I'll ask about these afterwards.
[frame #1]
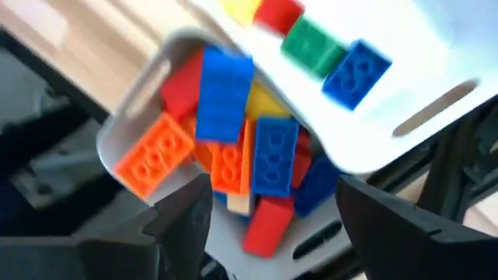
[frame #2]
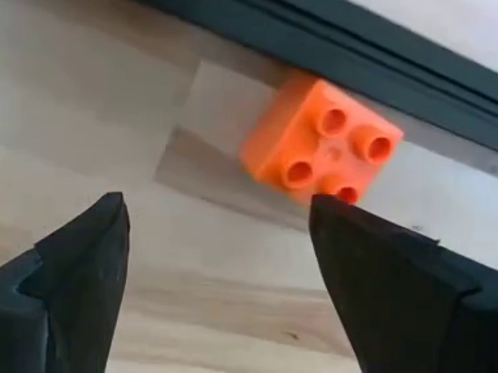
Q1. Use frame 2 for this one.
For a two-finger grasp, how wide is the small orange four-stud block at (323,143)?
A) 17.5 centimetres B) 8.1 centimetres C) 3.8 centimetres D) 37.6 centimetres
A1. C

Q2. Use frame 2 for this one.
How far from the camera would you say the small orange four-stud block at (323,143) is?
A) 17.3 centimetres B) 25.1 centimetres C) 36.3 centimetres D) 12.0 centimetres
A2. D

